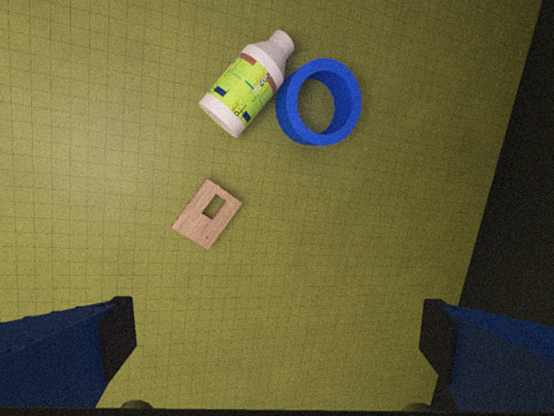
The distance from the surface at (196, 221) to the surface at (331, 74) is 256 millimeters.
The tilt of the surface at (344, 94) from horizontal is 90 degrees.
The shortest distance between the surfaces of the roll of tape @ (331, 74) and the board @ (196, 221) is 112 millimeters.
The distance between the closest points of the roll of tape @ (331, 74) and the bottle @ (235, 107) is 5 millimeters.
